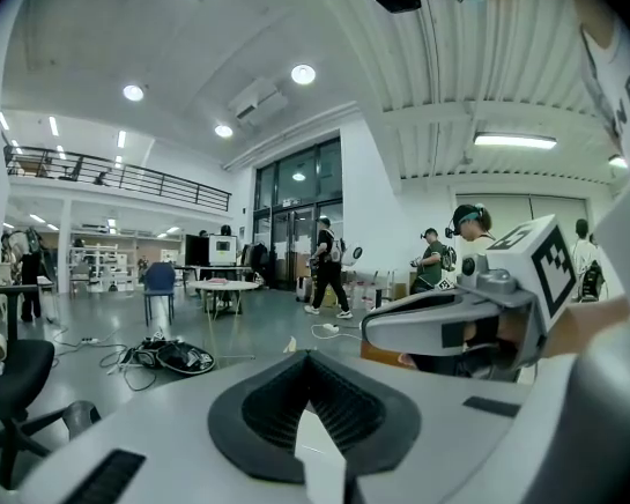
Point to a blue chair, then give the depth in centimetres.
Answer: (160, 280), 191 cm
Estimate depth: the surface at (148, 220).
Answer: 436 cm
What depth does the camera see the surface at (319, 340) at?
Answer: 178 cm
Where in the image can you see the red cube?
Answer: I can't answer that: there isn't a red cube in the photo.
